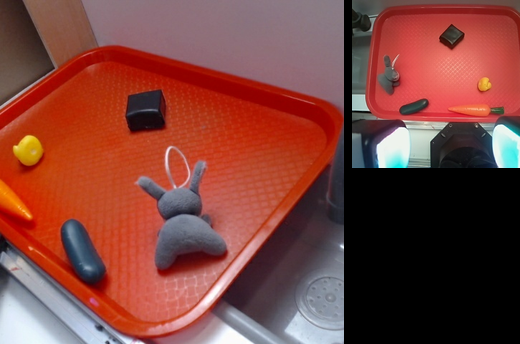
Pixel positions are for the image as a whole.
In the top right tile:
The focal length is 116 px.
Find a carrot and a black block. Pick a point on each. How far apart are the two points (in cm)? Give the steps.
Carrot: at (474, 110), depth ~ 27.2 cm
Black block: at (451, 35), depth ~ 28.8 cm
Gap in the image plane ~ 19.1 cm
Depth gap = 28.8 - 27.2 = 1.6 cm
Total distance = sqrt(gap in the image plane**2 + depth gap**2) = sqrt(19.1**2 + 1.6**2) = 19.2 cm
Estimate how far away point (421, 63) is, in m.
0.30
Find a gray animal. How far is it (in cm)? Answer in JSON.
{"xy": [389, 77], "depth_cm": 27.1}
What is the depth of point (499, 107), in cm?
27.7
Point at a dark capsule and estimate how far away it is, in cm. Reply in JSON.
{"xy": [413, 106], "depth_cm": 27.5}
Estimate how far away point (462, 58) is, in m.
0.30
